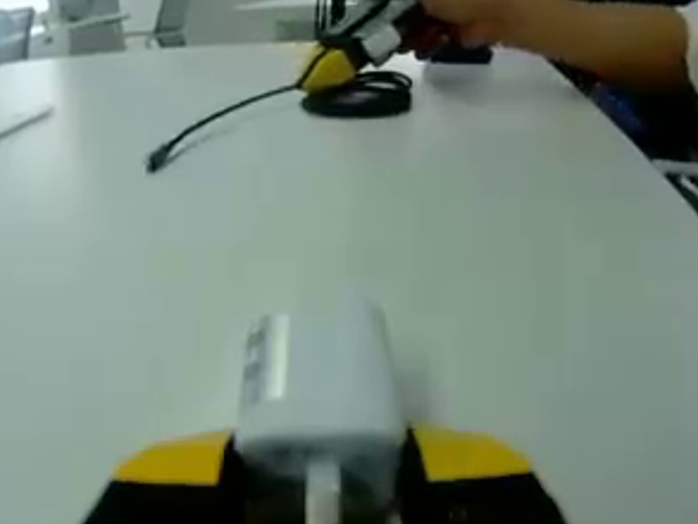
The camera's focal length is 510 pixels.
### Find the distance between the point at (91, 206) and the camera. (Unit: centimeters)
25.9 centimeters

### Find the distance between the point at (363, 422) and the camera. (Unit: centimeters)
10.1 centimeters

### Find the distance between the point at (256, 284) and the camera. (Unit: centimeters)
19.7 centimeters

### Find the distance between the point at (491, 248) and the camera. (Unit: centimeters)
21.6 centimeters

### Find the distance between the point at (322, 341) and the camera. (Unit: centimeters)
12.2 centimeters

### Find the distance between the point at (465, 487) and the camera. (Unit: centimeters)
8.7 centimeters

